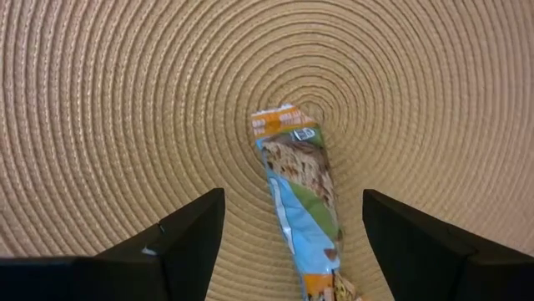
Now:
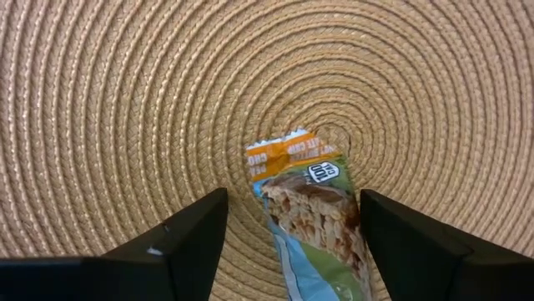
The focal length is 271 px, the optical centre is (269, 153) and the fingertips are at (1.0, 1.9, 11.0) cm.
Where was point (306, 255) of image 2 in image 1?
[292, 190]
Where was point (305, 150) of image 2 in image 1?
[291, 118]
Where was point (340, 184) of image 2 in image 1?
[316, 142]
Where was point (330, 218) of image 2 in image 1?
[308, 165]
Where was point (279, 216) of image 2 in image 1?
[273, 162]
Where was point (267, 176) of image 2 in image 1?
[265, 135]
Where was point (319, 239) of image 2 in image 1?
[301, 179]
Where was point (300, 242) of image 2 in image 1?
[288, 181]
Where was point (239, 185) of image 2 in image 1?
[243, 146]
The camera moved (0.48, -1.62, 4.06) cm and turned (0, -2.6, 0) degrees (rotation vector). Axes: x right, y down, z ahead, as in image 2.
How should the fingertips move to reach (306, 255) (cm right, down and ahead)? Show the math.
In image 1: (292, 190)
Lens distortion: small
Corrected for the turn = (292, 190) rotated by (0, 2.6, 0) degrees = (304, 190)
Shift in y = 190 - 255 = -65 px
Pixels from centre = 190 - 153 = 37 px
Depth = (focal length * move down - pixels from centre * move ahead) / shift = (271 * (-1.62) - 37 * 4.06) / (-65) = (-439.02 - 150.22) / (-65) = -589.24 / (-65) = 9.1 cm
Right of the camera = (x - centre x) * depth / focal length = (306 - 269) * 9.1 / 271 = 1.2 cm
Down from the camera = (y - centre y) * depth / focal length = (255 - 153) * 9.1 / 271 = 3.4 cm
Offset = (right, down, depth) - fingertips = (1.2, 3.4, 9.1) - (1.0, 1.9, 11.0) = (0.2, 1.5, -1.9) cm
Between the fingers? yes
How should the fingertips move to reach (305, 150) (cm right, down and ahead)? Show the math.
In image 1: (291, 118)
Lens distortion: small
Corrected for the turn = (291, 118) rotated by (0, 2.6, 0) degrees = (303, 118)
Shift in y = 118 - 150 = -32 px
Pixels from centre = 118 - 153 = -35 px
Depth = (focal length * move down - pixels from centre * move ahead) / shift = (271 * (-1.62) - (-35) * 4.06) / (-32) = (-439.02 - (-142.1)) / (-32) = -296.92 / (-32) = 9.3 cm
Right of the camera = (x - centre x) * depth / focal length = (305 - 269) * 9.3 / 271 = 1.2 cm
Down from the camera = (y - centre y) * depth / focal length = (150 - 153) * 9.3 / 271 = -0.1 cm
Offset = (right, down, depth) - fingertips = (1.2, -0.1, 9.3) - (1.0, 1.9, 11.0) = (0.2, -2.0, -1.7) cm
Between the fingers? no
